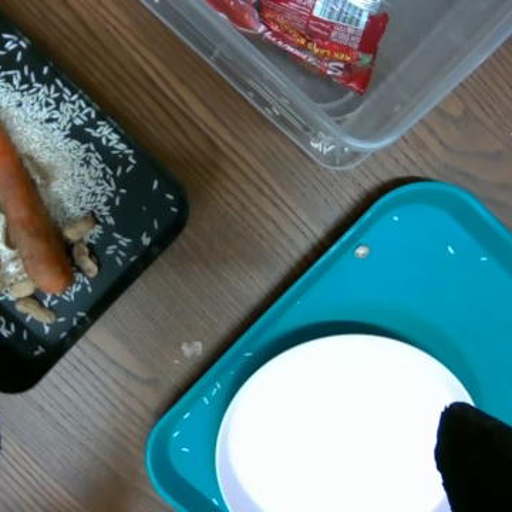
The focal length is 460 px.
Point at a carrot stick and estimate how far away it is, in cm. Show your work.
Position in the image: (33, 228)
Edges: (1, 208), (37, 191)
Apparent size = sqrt((37 - 1)**2 + (208 - 191)**2) = 40 px
Real size ~ 2.5 cm
Distance = focal length * real size / apparent size = 460 * 2.5 / 40 = 28.8 cm
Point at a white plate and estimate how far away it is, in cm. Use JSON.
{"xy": [329, 425], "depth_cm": 33.3}
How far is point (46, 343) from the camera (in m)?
0.340
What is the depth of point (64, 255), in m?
0.311
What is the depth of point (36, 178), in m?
0.313
